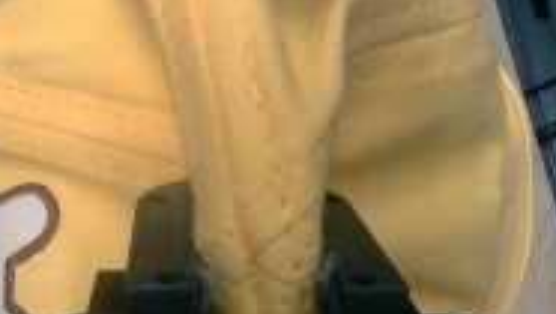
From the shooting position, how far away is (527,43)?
147.7 cm

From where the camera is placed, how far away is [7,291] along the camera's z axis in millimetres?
118

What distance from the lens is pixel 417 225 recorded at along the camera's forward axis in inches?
6.30

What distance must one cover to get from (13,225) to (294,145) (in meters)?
0.063

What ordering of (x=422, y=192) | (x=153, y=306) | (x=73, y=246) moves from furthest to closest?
(x=422, y=192) → (x=73, y=246) → (x=153, y=306)

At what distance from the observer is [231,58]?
8.6 centimetres

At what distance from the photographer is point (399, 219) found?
0.159m

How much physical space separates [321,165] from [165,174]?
1.51 inches

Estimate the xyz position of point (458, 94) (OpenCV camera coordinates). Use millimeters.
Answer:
(37, -13, 144)

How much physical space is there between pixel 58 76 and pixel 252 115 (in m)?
0.052

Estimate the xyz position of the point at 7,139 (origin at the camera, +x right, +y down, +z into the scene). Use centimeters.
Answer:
(-5.3, -0.4, 12.1)

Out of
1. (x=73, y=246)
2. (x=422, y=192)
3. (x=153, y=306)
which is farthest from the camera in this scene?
(x=422, y=192)

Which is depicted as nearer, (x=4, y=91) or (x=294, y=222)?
(x=294, y=222)

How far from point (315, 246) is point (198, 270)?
0.054 feet

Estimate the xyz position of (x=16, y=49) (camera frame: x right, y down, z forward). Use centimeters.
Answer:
(-5.1, -2.1, 12.3)

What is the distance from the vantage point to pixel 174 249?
0.274 ft

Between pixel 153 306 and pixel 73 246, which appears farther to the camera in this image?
pixel 73 246

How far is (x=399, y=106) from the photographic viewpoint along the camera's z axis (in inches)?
5.48

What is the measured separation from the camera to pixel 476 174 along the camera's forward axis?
6.37 inches

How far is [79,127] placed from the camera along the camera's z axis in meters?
0.118

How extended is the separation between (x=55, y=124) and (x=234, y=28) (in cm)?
5.0

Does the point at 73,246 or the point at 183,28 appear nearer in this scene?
the point at 183,28

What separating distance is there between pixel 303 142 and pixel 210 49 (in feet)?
0.056
